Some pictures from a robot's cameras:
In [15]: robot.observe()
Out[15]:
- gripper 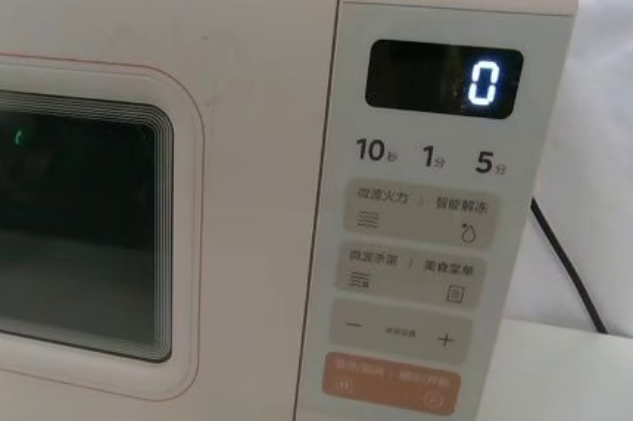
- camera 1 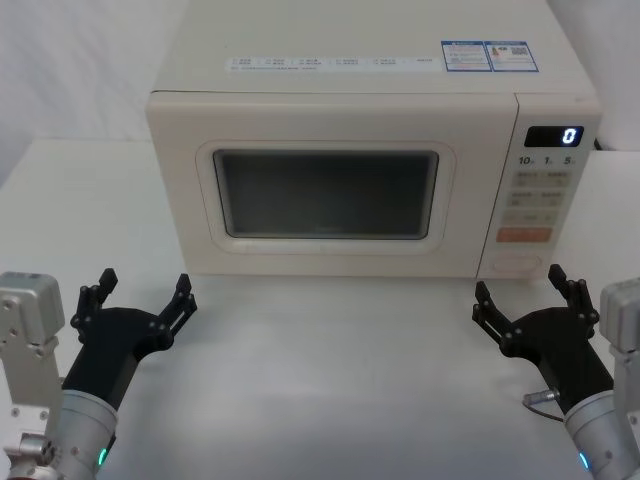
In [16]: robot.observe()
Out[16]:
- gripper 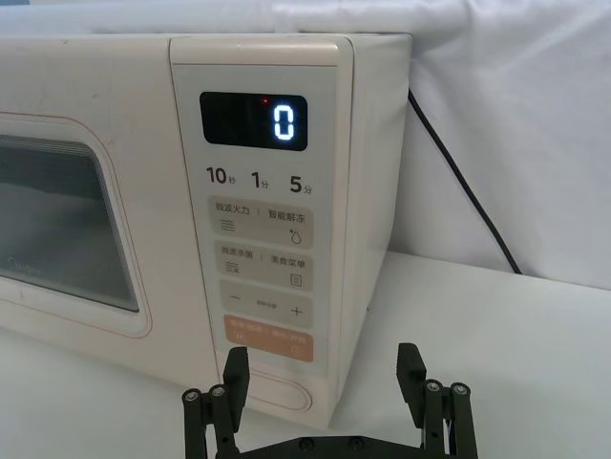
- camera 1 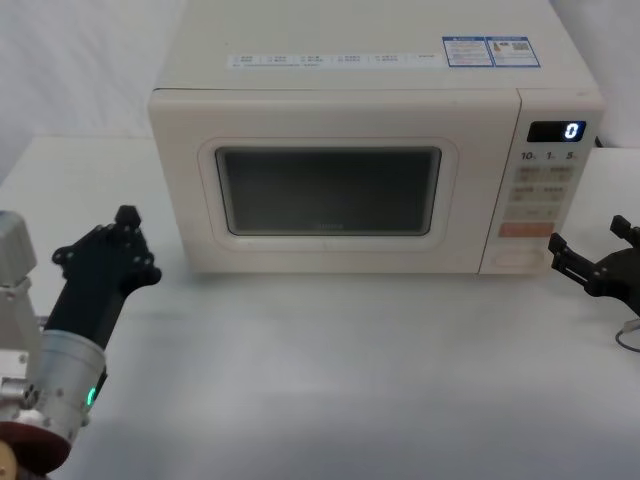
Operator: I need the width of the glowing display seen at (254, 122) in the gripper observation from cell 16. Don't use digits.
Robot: twenty-three millimetres
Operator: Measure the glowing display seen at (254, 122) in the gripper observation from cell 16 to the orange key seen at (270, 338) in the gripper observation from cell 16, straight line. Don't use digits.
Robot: one hundred thirty millimetres
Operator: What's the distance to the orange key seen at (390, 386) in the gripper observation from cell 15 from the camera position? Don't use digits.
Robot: two hundred sixty-two millimetres
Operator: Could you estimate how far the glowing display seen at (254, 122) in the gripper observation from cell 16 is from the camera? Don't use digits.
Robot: one hundred seventy-two millimetres
